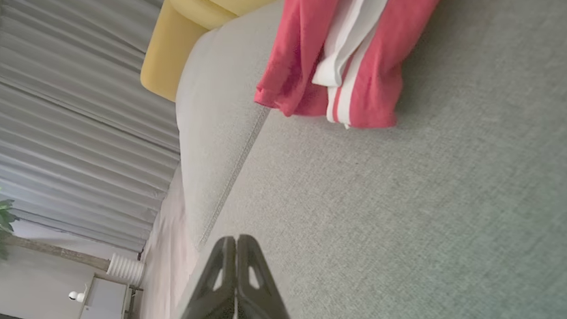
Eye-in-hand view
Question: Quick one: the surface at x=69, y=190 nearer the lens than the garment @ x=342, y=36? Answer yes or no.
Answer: No

